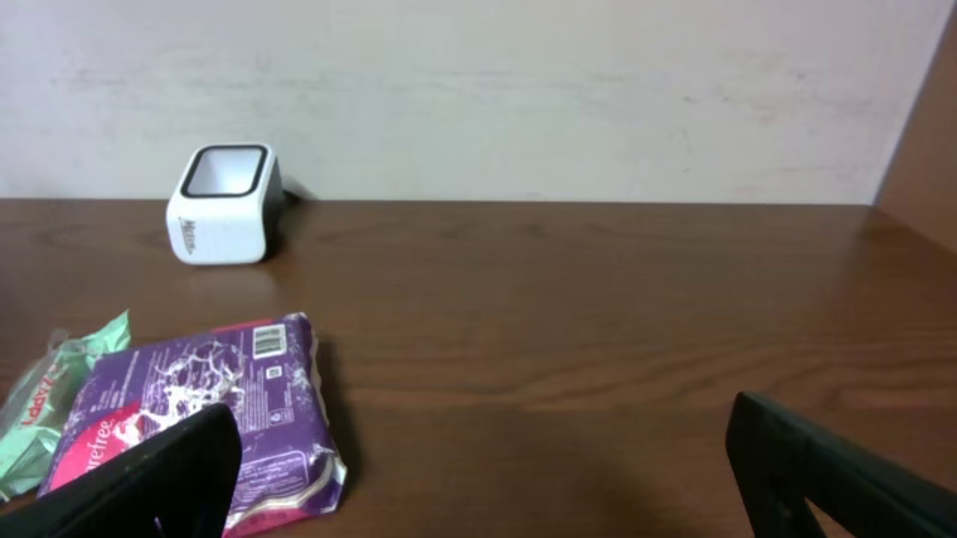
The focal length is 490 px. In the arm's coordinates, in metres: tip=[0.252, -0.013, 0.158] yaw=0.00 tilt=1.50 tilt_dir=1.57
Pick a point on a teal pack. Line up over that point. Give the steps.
Teal pack: at (35, 411)
Going straight down, the gripper lands: below the picture
Error right in the picture ≈ -0.230 m
Error up in the picture ≈ 0.118 m
Picture right, in the arm's axes = (cos(yaw), sin(yaw)) = (cos(0.00), sin(0.00)) = (1.000, 0.000)
Picture up, in the arm's axes = (-sin(yaw), cos(yaw)) = (0.000, 1.000)
Move = error right × picture right + error up × picture up = -0.230 × (1.000, 0.000) + 0.118 × (0.000, 1.000) = (-0.230, 0.118) m
New position = tip + move = (0.252, -0.013) + (-0.230, 0.118) = (0.022, 0.105) m
Length of the move = √((-0.230)² + 0.118²) = 0.259 m
Already lined up (within 0.02 m)? 0.259 ≥ 0.02, so no
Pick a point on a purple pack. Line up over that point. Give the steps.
Purple pack: at (244, 365)
Going straight down, the gripper lands: below the picture
Error right in the picture ≈ -0.126 m
Error up in the picture ≈ 0.141 m
Picture right, in the arm's axes = (cos(yaw), sin(yaw)) = (cos(0.00), sin(0.00)) = (1.000, 0.000)
Picture up, in the arm's axes = (-sin(yaw), cos(yaw)) = (0.000, 1.000)
Move = error right × picture right + error up × picture up = -0.126 × (1.000, 0.000) + 0.141 × (0.000, 1.000) = (-0.126, 0.141) m
New position = tip + move = (0.252, -0.013) + (-0.126, 0.141) = (0.126, 0.128) m
Length of the move = √((-0.126)² + 0.141²) = 0.189 m
Already lined up (within 0.02 m)? 0.189 ≥ 0.02, so no
